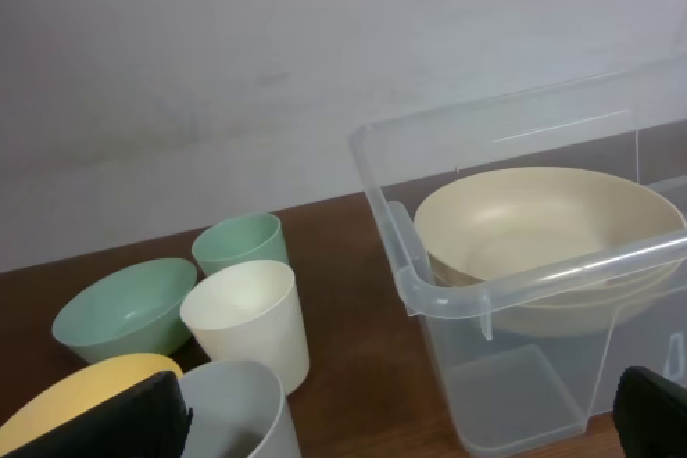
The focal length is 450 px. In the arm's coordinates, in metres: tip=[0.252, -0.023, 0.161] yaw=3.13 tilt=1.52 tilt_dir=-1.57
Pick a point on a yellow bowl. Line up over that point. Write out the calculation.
Yellow bowl: pixel (106, 378)
Spot straight below the gripper: below the image
Offset right in the image ≈ -0.235 m
Offset up in the image ≈ 0.158 m
Image right, in the arm's axes = (cos(yaw), sin(yaw)) = (cos(3.13), sin(3.13)) = (-1.000, 0.012)
Image up, in the arm's axes = (-sin(yaw), cos(yaw)) = (-0.012, -1.000)
Move = offset right × image right + offset up × image up = -0.235 × (-1.000, 0.012) + 0.158 × (-0.012, -1.000) = (0.233, -0.161) m
Target = tip + move = (0.252, -0.023) + (0.233, -0.161) = (0.485, -0.184) m
Length of the move = √(0.233² + (-0.161)²) = 0.283 m
Lined up to begin with (within 0.02 m)? 0.283 ≥ 0.02, so no
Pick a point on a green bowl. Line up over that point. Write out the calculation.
Green bowl: pixel (118, 321)
Spot straight below the gripper: below the image
Offset right in the image ≈ -0.308 m
Offset up in the image ≈ 0.269 m
Image right, in the arm's axes = (cos(yaw), sin(yaw)) = (cos(3.13), sin(3.13)) = (-1.000, 0.012)
Image up, in the arm's axes = (-sin(yaw), cos(yaw)) = (-0.012, -1.000)
Move = offset right × image right + offset up × image up = -0.308 × (-1.000, 0.012) + 0.269 × (-0.012, -1.000) = (0.305, -0.273) m
Target = tip + move = (0.252, -0.023) + (0.305, -0.273) = (0.557, -0.296) m
Length of the move = √(0.305² + (-0.273)²) = 0.409 m
Lined up to begin with (within 0.02 m)? 0.409 ≥ 0.02, so no
